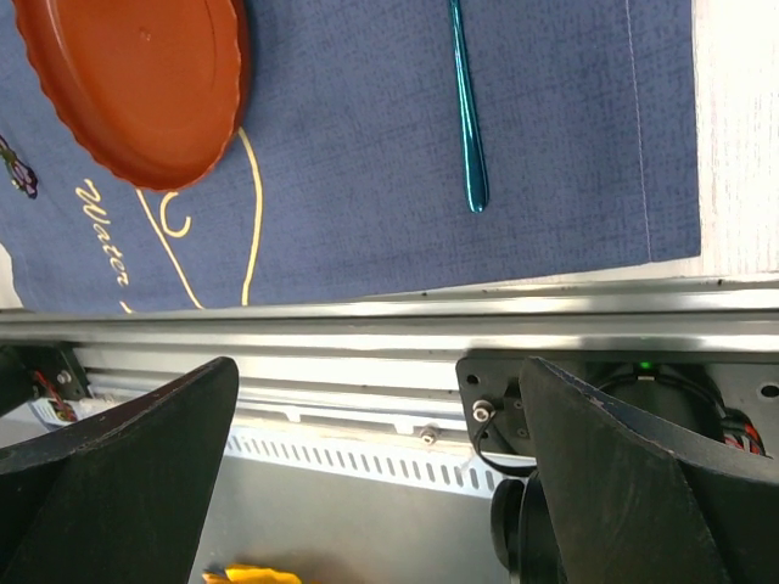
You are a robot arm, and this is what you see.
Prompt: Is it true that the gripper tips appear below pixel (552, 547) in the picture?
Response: no

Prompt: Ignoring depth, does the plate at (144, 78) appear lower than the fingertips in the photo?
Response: no

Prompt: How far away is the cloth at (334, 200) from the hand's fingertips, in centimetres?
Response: 14.5

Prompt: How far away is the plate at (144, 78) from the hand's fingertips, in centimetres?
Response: 24.8

